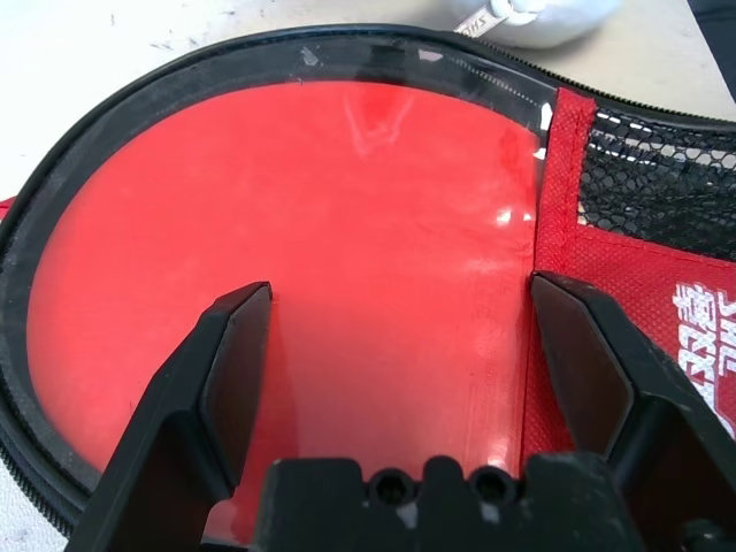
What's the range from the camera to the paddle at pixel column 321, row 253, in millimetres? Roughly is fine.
Close to 138 mm.
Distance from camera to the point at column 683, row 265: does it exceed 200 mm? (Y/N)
N
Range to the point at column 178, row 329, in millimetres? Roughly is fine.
Close to 129 mm.
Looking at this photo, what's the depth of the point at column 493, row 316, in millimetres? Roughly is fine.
124 mm or so.
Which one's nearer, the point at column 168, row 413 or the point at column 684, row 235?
The nearer one is the point at column 168, row 413.
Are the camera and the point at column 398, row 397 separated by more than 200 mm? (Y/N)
N
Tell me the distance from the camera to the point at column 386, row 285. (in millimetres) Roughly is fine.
I'd estimate 131 mm.
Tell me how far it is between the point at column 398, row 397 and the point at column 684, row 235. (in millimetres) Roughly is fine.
That's roughly 96 mm.
